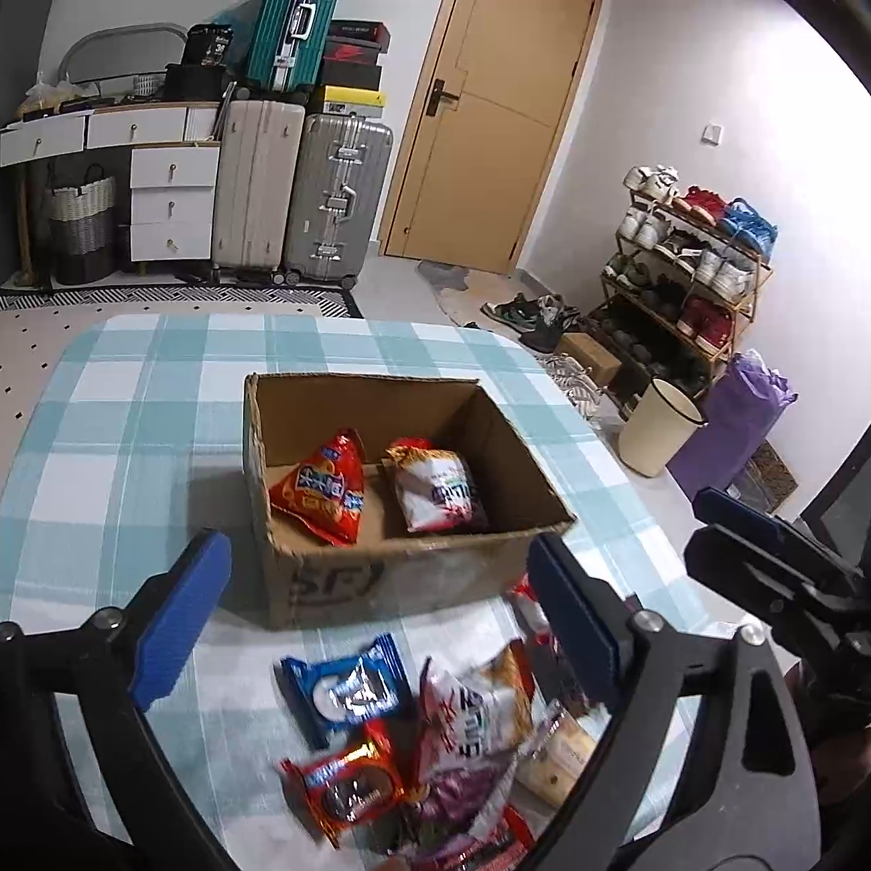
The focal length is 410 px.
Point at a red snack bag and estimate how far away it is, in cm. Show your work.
Pixel: (320, 491)
Edge pixels: (305, 459), (359, 522)
Apparent size = sqrt((359 - 305)**2 + (522 - 459)**2) = 83 px
Physical size ~ 6.4 cm
Distance from the camera = focal length * physical size / apparent size = 410 * 6.4 / 83 = 31.6 cm
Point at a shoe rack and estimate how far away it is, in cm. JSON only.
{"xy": [707, 358], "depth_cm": 114.1}
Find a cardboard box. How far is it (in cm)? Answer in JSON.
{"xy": [581, 346], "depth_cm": 150.4}
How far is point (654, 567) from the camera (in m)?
0.366
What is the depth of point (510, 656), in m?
0.236
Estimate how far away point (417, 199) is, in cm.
203.7
